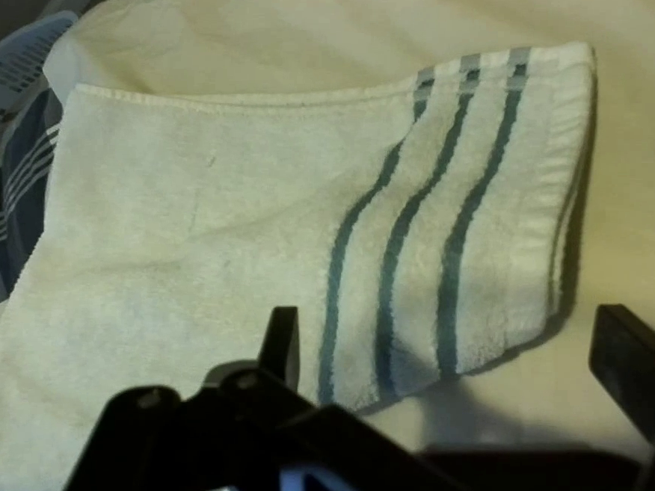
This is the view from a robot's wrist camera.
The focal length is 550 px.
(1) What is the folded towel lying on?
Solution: The towel is lying on a pale cream or yellowish surface.
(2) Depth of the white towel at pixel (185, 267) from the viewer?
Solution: 28.7 centimetres
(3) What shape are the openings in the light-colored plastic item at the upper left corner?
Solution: Small slots or holes
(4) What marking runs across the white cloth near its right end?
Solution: Three dark stripes
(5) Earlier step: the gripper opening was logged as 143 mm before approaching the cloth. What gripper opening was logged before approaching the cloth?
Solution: 143 mm
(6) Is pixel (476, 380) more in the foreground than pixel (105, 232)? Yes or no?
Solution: yes
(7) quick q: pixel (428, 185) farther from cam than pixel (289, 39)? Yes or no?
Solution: no
